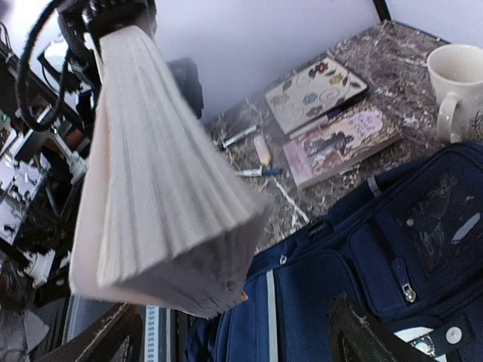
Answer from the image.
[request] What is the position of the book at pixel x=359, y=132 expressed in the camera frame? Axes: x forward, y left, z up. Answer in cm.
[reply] (40.6, -21.6, 8.5)
